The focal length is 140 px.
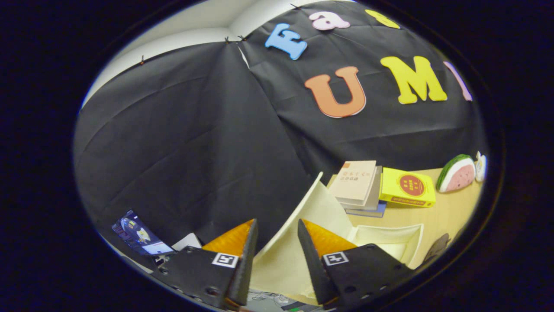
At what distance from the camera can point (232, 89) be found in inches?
29.22

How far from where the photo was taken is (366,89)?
56.5 cm

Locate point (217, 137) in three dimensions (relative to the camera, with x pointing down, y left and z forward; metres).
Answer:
(-0.134, 0.357, 0.721)

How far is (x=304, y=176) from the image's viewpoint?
1.03 metres

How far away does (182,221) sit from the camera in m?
0.58

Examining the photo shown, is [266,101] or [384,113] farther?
[266,101]

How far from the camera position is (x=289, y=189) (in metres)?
0.96

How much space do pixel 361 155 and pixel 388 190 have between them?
43.1 cm

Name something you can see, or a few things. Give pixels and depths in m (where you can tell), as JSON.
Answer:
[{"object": "watermelon-slice toy", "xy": [456, 173]}, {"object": "yellow book", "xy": [407, 187]}, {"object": "wooden tabletop", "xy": [454, 212]}, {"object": "storage box", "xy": [381, 235], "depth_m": 0.240}]

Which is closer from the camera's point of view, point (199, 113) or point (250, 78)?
point (199, 113)

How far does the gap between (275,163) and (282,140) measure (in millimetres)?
190

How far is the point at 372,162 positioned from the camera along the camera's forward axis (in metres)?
0.59

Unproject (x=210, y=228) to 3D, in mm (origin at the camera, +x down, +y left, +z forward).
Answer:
(488, 430, 667)

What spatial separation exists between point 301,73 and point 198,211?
1164mm

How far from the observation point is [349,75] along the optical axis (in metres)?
0.58

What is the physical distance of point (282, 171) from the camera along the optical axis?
0.93 metres

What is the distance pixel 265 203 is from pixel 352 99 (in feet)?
2.94

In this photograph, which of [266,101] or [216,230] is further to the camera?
[266,101]
